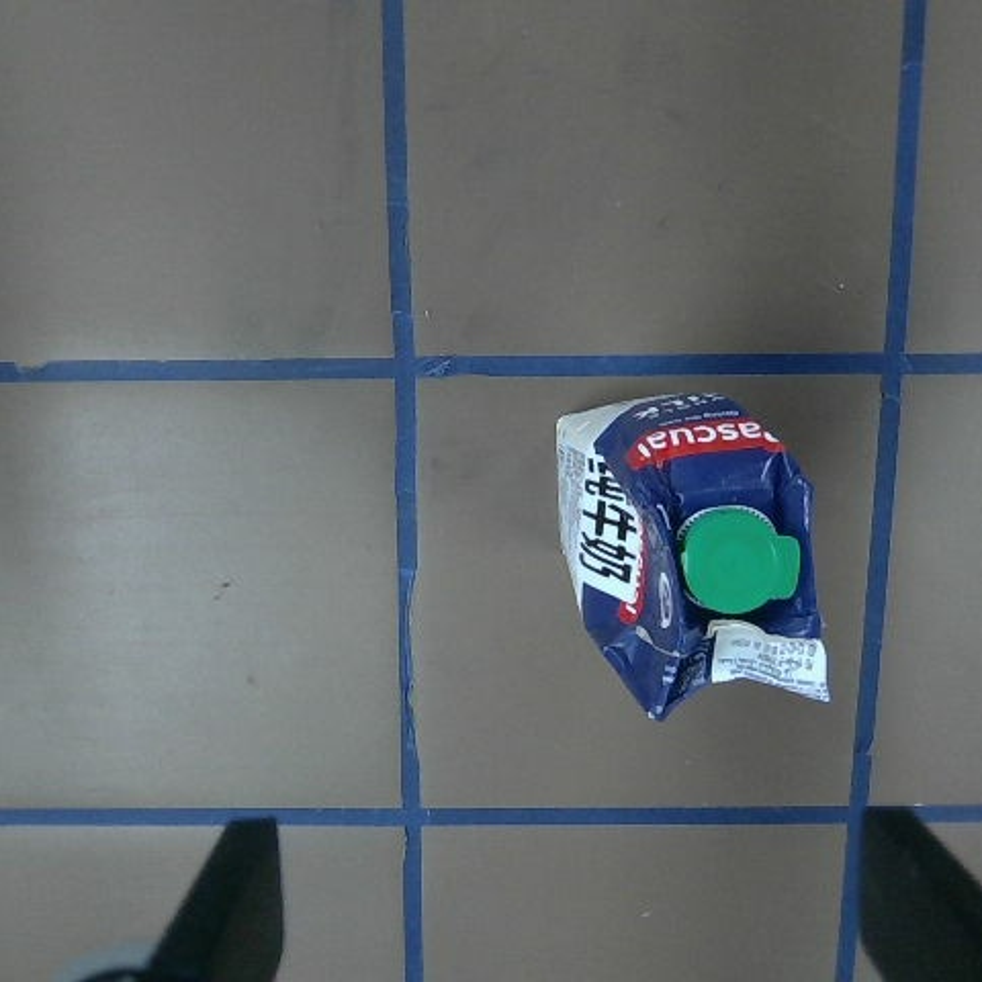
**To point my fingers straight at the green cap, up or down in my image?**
Seen from the hand camera, aiming at the green cap calls for a shift up.

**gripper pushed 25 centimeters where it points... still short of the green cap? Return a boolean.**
False

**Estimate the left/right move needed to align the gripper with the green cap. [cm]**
The side-to-side move that centers the gripper on the green cap is 6.2 centimeters right.

